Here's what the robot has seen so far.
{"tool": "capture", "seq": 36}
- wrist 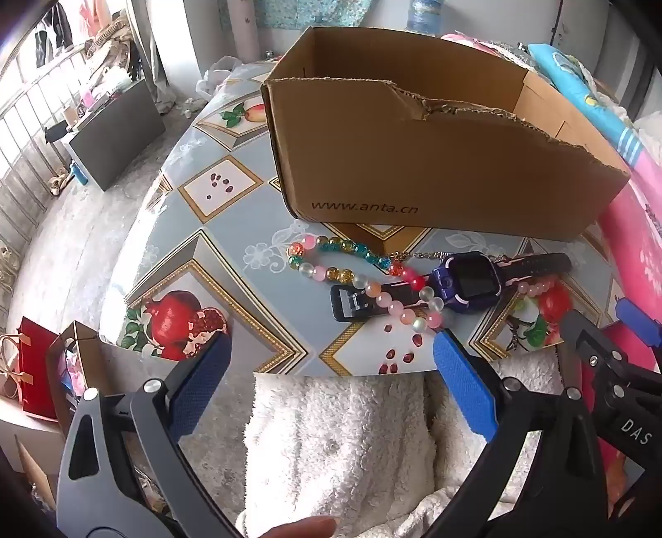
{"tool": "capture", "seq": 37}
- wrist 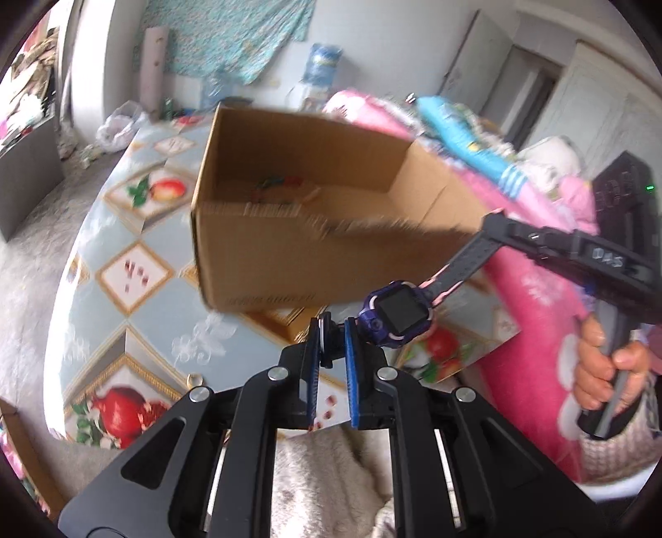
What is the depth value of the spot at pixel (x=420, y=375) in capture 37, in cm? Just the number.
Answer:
22.5
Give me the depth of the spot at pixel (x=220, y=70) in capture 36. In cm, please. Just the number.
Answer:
116.7
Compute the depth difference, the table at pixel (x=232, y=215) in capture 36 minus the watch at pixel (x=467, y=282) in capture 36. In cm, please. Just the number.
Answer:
4.6
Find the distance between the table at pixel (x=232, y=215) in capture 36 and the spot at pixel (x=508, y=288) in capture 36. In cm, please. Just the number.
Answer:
23.7
